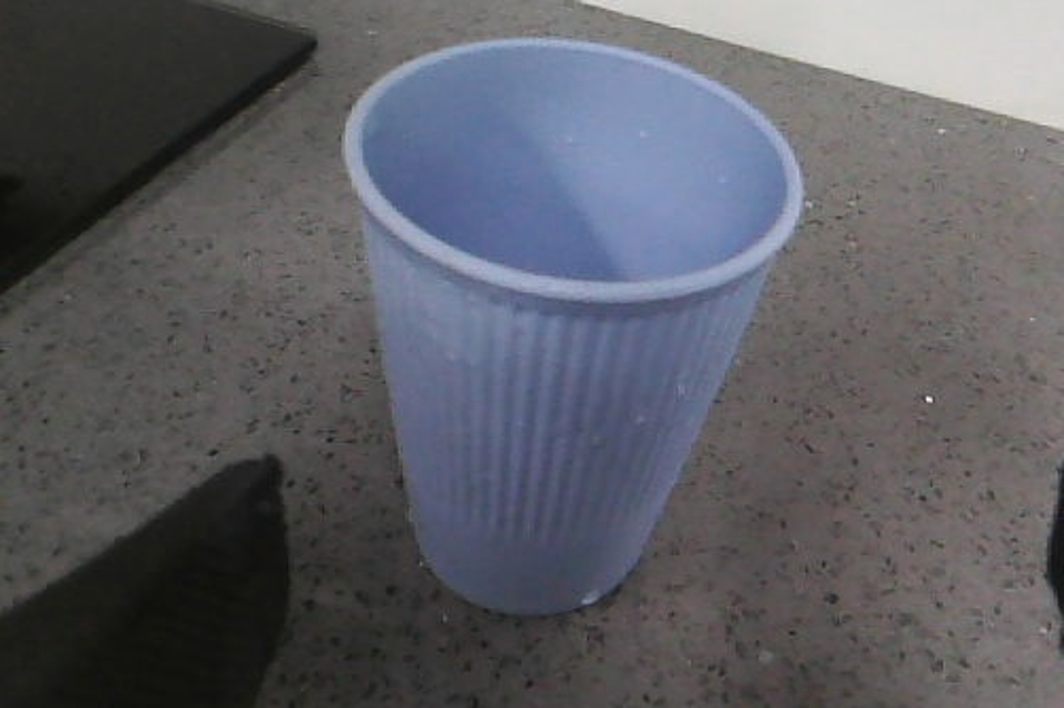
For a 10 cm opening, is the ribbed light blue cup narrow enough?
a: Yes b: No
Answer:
a
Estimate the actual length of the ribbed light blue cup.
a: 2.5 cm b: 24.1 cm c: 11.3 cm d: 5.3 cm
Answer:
c
